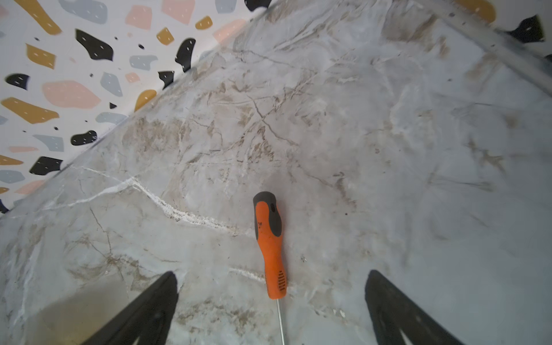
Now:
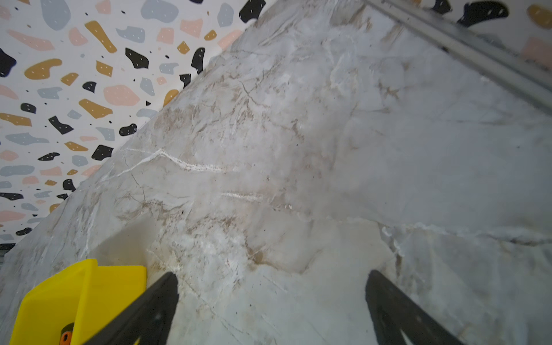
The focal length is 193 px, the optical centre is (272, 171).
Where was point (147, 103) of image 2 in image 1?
[112, 106]
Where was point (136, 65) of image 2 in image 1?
[94, 55]
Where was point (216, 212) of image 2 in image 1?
[222, 298]
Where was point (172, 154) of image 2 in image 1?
[150, 189]
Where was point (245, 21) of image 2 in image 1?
[251, 9]
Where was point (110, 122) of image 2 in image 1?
[56, 128]
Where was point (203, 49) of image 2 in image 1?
[192, 41]
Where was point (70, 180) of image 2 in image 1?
[0, 200]
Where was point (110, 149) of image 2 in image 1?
[58, 161]
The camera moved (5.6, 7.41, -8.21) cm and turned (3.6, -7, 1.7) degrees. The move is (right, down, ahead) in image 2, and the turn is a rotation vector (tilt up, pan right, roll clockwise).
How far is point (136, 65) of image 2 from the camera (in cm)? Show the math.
Same point in image 1: (94, 55)
Lens distortion: small, but non-square pixels can throw off triangulation
Estimated depth: about 39.7 cm
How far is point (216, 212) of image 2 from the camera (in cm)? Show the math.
Same point in image 1: (222, 298)
Lens distortion: small, but non-square pixels can throw off triangulation
Estimated depth: about 26.7 cm
